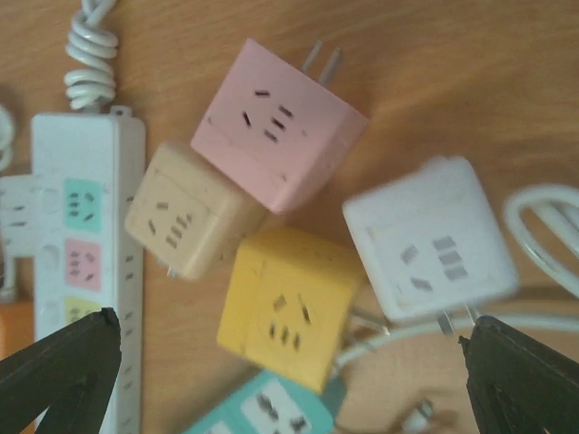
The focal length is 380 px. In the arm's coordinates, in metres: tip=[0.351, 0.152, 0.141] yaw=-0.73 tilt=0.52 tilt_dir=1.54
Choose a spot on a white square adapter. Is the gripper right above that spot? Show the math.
White square adapter: at (427, 236)
Where the gripper would land: (353, 267)
Offset right in the image ≈ 0.032 m
Offset up in the image ≈ 0.017 m
Image right, in the arm's axes = (cos(yaw), sin(yaw)) = (cos(-0.73), sin(-0.73)) = (0.745, -0.667)
Image up, in the arm's axes = (-sin(yaw), cos(yaw)) = (0.667, 0.745)
Move = offset right × image right + offset up × image up = 0.032 × (0.745, -0.667) + 0.017 × (0.667, 0.745) = (0.035, -0.009) m
New position = tip + move = (0.351, 0.152) + (0.035, -0.009) = (0.386, 0.143) m
Distance to move = √(0.035² + (-0.009)²) = 0.036 m
Lined up (within 0.02 m)? 0.036 ≥ 0.02, so no
